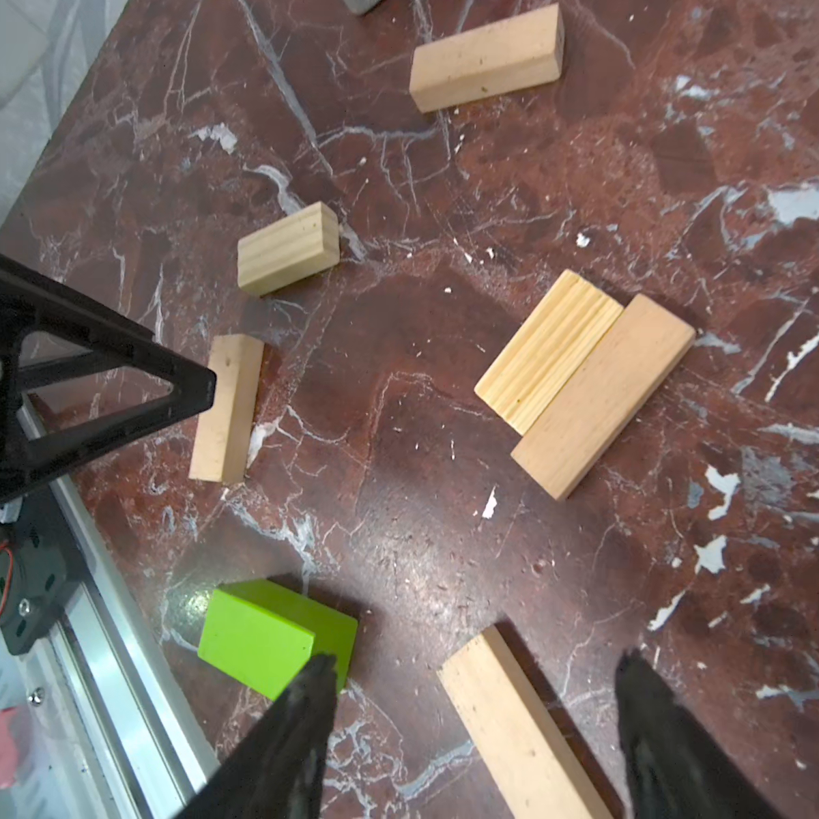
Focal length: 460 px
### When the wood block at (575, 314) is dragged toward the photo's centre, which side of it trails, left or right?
right

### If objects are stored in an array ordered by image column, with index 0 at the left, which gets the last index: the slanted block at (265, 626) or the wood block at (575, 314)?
the wood block

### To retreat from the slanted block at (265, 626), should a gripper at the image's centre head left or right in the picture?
right

